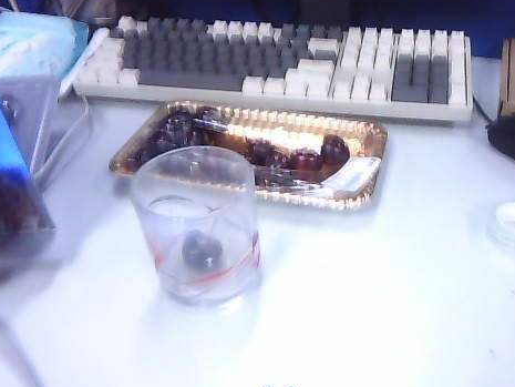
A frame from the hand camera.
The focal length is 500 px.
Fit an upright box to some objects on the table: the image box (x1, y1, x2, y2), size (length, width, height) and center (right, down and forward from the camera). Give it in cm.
- clear glass cup: [131, 146, 259, 302]; [7.4, 7.3, 8.7]; [-3.8, 2.6, 36.3] cm

